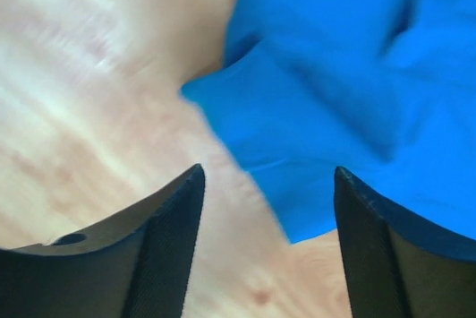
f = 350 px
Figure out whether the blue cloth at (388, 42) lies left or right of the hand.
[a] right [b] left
[a]
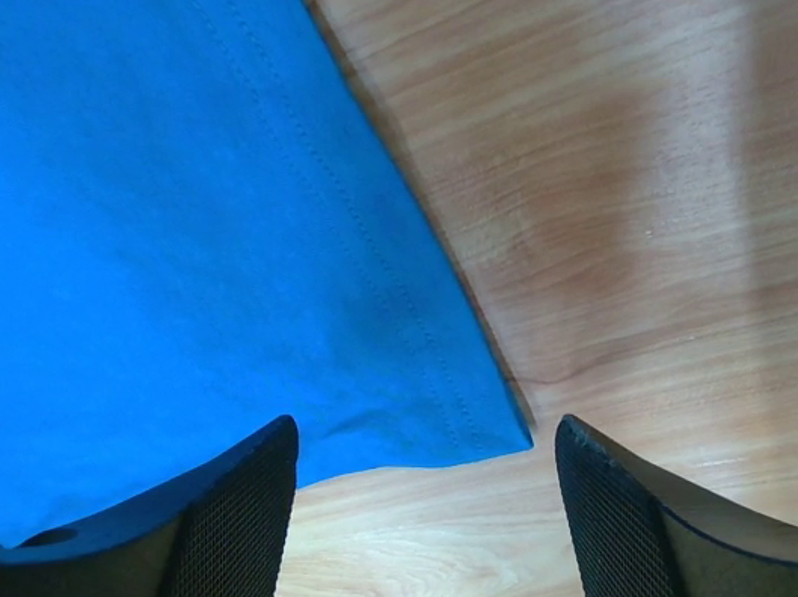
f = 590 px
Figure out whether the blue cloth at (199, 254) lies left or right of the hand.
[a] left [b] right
[a]
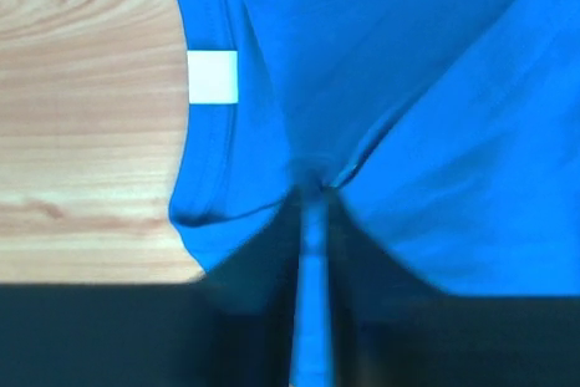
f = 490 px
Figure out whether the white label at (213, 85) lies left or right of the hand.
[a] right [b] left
[b]
